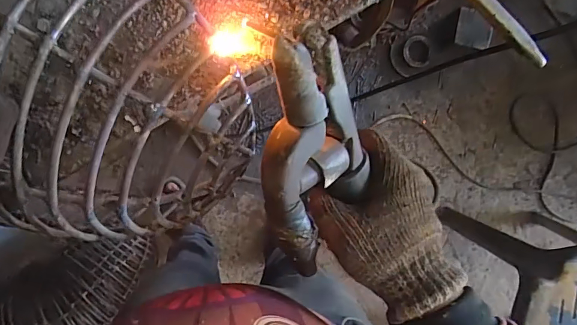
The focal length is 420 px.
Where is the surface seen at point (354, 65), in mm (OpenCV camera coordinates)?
(186, -272, 1176)

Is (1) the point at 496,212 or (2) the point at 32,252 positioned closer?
(2) the point at 32,252

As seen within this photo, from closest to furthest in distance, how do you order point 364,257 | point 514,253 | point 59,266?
point 364,257
point 514,253
point 59,266

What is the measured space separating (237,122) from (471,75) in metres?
1.093

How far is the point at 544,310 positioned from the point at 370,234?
725mm

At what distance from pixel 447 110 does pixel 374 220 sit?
1020 mm

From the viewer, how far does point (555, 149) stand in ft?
3.995

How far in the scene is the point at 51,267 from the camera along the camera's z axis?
1102 mm

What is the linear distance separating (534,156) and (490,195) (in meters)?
0.169

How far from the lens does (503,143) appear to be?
1.216m

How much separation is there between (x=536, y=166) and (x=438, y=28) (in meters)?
0.497

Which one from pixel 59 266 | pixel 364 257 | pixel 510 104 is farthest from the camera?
pixel 510 104

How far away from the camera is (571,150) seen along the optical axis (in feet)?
3.984

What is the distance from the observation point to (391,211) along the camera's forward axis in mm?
288

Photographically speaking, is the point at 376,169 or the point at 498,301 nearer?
the point at 376,169

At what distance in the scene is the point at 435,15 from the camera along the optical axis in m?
1.162

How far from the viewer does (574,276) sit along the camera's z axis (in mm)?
818

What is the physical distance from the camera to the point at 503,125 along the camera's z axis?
1.216m

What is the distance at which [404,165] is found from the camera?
30.1 centimetres

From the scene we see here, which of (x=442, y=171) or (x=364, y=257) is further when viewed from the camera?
(x=442, y=171)

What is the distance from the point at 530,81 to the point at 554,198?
349 mm

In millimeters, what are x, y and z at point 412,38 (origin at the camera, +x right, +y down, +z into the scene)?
(340, -340, 1143)

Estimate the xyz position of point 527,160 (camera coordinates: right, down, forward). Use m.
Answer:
(0.696, -0.006, 1.218)
